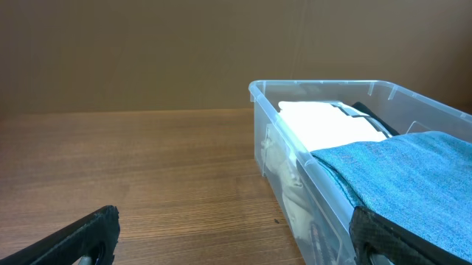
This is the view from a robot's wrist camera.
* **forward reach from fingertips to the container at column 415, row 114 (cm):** 29.8
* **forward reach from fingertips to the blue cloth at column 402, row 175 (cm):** 11.4
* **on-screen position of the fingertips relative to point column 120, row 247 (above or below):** above
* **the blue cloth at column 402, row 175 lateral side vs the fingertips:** right
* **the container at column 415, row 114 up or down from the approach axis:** down
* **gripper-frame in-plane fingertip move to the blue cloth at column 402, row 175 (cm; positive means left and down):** (-15.7, 6.3)
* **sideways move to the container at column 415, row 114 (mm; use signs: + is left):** -297
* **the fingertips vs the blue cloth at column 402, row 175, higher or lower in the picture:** lower
